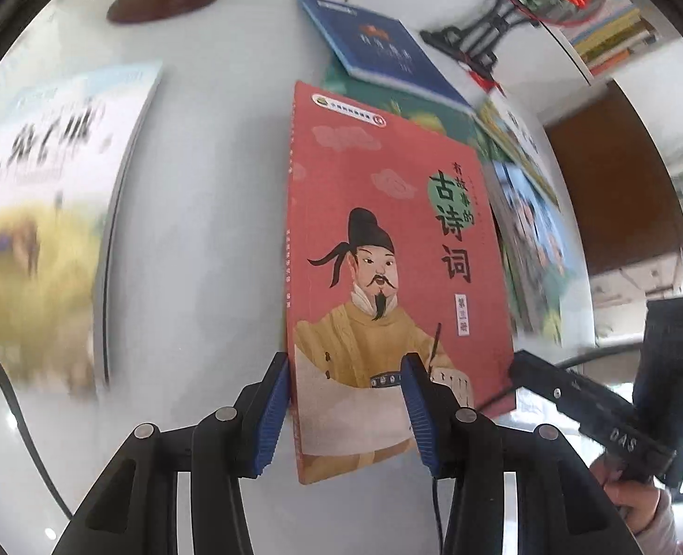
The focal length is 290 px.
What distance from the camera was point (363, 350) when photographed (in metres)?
0.129

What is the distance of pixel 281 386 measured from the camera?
0.323 feet

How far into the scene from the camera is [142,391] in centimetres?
10.5

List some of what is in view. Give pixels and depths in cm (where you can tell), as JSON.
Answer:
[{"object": "red book", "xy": [387, 235], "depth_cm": 15.3}, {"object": "blue book", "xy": [387, 53], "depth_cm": 22.5}, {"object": "white table", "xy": [200, 254], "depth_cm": 13.4}, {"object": "black fan stand", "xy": [480, 35]}]

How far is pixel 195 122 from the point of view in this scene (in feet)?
0.483

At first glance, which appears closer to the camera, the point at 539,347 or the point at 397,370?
the point at 397,370

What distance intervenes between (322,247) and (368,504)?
0.505ft

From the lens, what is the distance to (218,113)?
156 millimetres

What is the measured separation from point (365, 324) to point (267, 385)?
57 mm

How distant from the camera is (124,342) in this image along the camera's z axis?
0.107 m

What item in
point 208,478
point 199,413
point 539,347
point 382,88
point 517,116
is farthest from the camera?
point 517,116

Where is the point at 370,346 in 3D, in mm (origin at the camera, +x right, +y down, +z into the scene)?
(13, 32, 131)

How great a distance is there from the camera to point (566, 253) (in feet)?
1.059

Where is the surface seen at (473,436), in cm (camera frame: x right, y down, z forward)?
(3.5, 4.2, 6.2)

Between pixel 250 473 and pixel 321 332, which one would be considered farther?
pixel 321 332

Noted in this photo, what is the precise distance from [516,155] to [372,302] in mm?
308

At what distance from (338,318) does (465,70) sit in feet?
1.513

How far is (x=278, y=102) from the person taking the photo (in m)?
0.178
